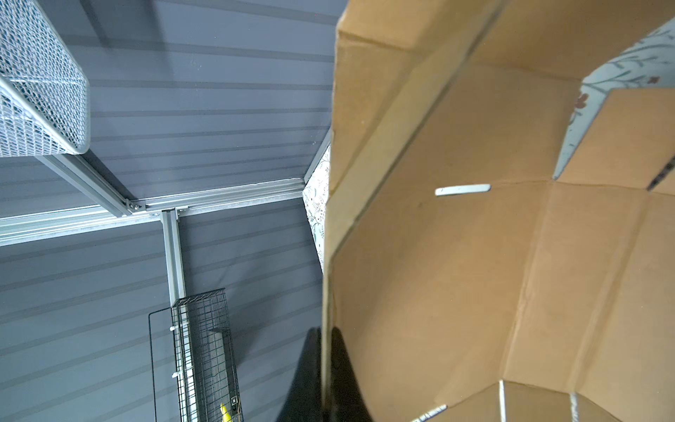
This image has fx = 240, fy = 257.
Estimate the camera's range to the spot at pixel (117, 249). The depth is 57.3 centimetres.
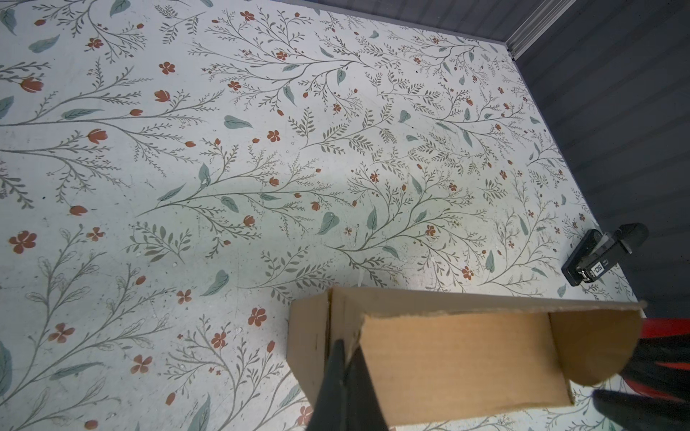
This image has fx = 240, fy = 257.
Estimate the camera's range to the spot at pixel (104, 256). The depth is 21.2 centimetres.
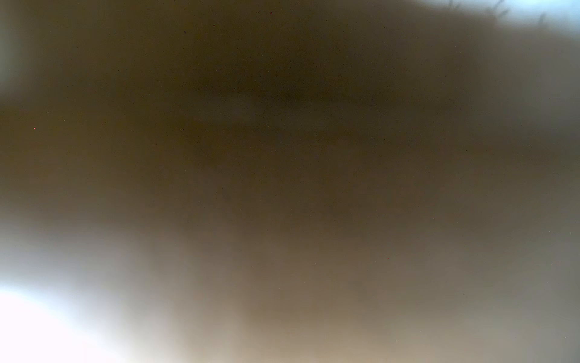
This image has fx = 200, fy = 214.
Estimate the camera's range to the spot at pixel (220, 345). The depth is 4.6 centimetres.
